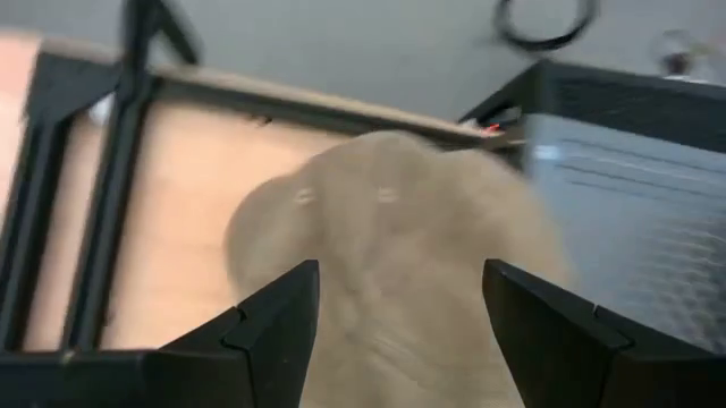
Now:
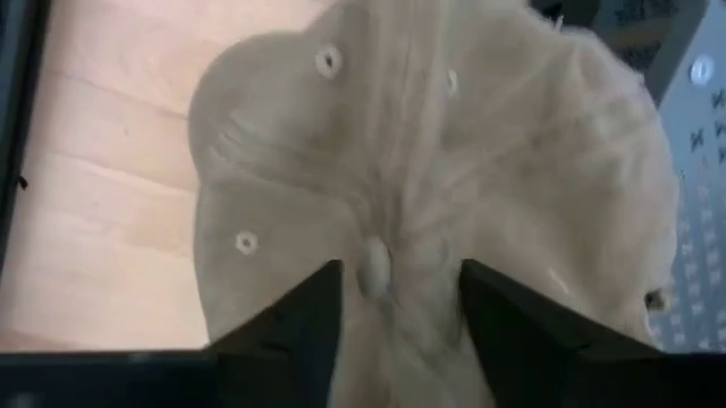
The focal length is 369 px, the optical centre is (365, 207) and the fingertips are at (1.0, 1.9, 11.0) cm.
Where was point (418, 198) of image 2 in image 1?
[376, 269]
